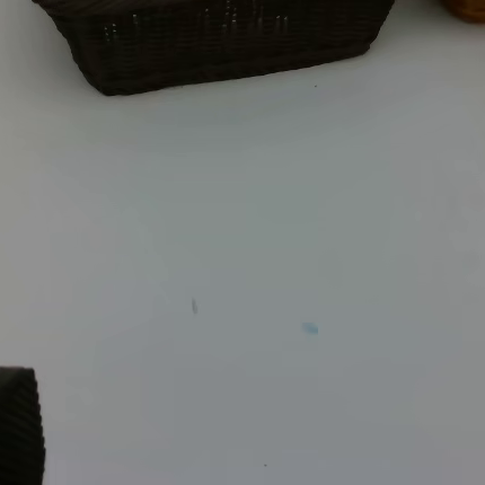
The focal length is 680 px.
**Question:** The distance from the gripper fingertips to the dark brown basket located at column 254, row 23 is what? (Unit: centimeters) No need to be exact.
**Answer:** about 42 cm

